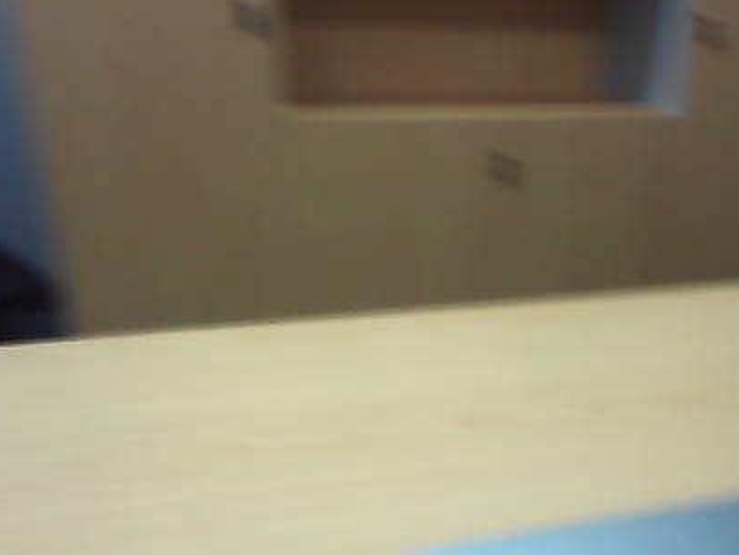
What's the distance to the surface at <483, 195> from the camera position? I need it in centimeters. Depth: 209.6 centimeters.
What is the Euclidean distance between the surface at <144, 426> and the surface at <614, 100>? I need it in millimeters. It comes to 2147 millimeters.
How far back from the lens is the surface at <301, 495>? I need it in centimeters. 49.3 centimeters, roughly.
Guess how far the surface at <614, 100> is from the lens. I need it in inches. Around 95.9 inches.
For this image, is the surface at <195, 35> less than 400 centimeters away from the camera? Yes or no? yes
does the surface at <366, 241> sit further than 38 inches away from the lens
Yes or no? yes
